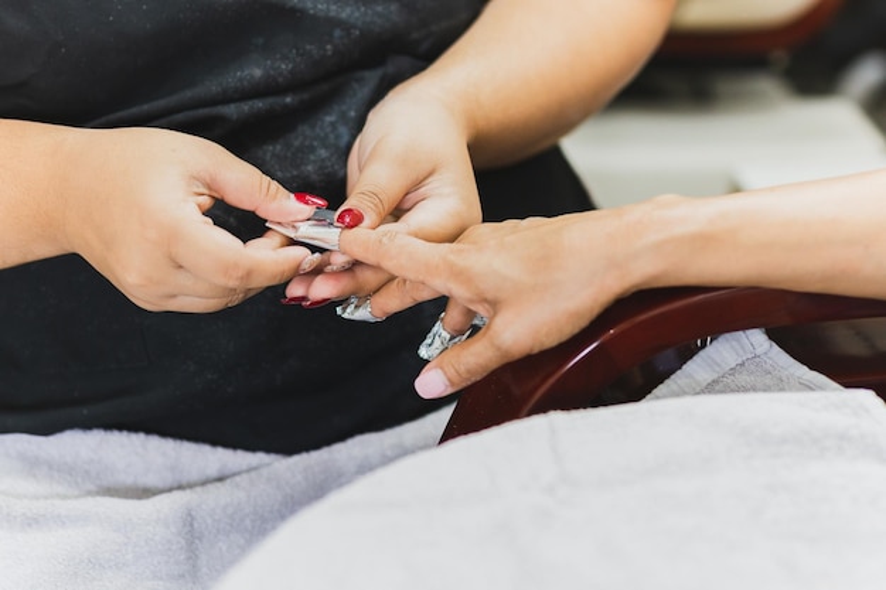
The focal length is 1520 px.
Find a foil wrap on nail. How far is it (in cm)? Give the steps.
Pixel: (446, 338)
Endpoints: (419, 351), (486, 319)
Size in pixels = sqrt((486 - 419)^2 + (351 - 319)^2) = 74 px
Actual size ≈ 4.0 cm
Depth = focal length * actual size / size in pixels = 1520 * 4.0 / 74 = 82.2 cm
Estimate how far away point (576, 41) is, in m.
0.95
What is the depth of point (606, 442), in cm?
71.8
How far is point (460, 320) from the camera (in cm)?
80.4
